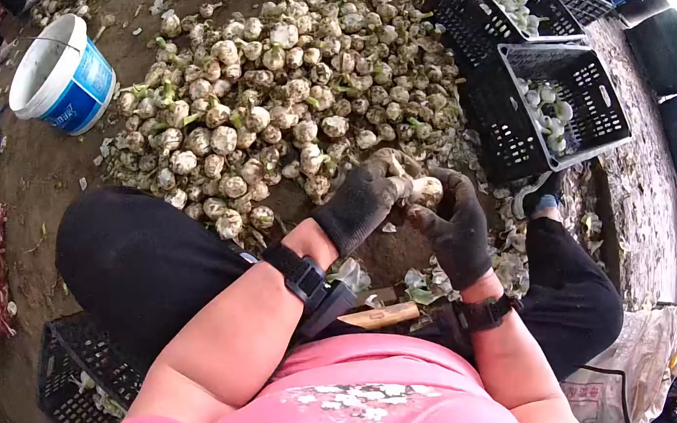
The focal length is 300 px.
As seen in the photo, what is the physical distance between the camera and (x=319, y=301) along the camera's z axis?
29.1 cm

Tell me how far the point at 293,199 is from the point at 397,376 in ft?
1.464

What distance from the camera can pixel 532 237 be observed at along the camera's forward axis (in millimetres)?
606

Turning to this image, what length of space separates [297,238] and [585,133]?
922mm

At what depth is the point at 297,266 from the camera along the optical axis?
0.892 ft

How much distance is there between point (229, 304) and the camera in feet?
0.794

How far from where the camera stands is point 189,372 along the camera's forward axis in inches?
8.42

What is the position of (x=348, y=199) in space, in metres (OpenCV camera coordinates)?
(0.010, -0.011, 0.286)

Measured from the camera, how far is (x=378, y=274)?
0.659 metres

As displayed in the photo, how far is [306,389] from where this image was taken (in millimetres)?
195

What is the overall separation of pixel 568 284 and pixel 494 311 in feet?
0.753

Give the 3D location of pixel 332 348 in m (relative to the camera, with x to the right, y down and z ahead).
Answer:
(-0.009, 0.143, 0.292)

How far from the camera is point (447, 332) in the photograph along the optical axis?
338mm

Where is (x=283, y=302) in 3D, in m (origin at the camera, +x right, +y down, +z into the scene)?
(-0.050, 0.081, 0.260)

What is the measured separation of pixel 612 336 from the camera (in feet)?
1.042
